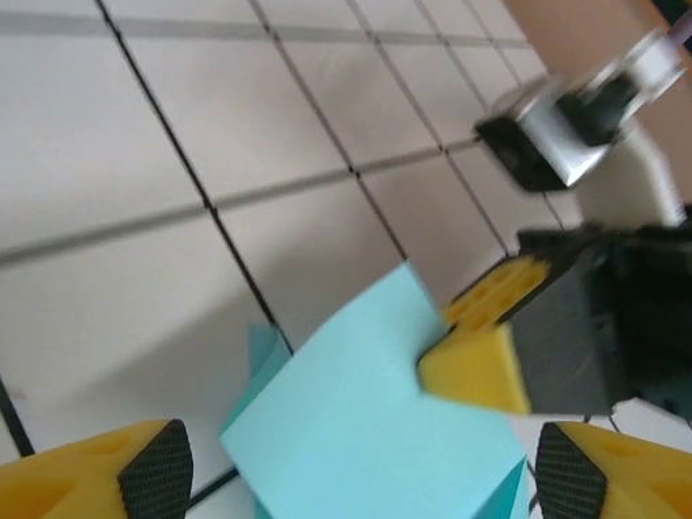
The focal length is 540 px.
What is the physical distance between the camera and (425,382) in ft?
0.668

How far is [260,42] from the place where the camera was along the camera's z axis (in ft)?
1.017

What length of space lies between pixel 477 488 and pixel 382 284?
8.8cm

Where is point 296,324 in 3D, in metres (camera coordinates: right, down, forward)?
(-0.022, 0.029, 0.237)

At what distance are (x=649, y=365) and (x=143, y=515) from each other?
18.0cm

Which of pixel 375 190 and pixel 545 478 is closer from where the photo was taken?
pixel 545 478

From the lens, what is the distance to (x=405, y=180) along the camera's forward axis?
33.5 centimetres

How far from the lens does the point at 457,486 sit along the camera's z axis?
20.4 centimetres

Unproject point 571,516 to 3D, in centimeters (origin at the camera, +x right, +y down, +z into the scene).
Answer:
(3.4, 3.9, 8.0)

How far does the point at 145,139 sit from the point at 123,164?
1.8 cm

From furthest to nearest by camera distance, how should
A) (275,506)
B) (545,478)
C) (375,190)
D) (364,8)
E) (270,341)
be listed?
(364,8) > (375,190) > (270,341) > (275,506) > (545,478)

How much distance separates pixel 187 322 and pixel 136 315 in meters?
0.019

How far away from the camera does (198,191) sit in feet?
0.780

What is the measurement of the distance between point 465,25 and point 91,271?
0.441 metres

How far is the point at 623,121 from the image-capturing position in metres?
0.189

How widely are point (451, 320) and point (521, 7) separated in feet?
1.907

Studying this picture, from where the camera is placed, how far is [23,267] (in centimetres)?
18.1

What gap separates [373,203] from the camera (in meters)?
0.307

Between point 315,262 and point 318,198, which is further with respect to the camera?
point 318,198

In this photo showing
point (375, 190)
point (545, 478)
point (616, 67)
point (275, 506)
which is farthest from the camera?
point (375, 190)

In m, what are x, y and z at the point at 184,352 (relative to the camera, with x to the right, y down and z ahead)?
(-0.060, 0.034, 0.202)

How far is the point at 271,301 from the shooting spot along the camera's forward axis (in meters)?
0.235

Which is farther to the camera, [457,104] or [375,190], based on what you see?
[457,104]
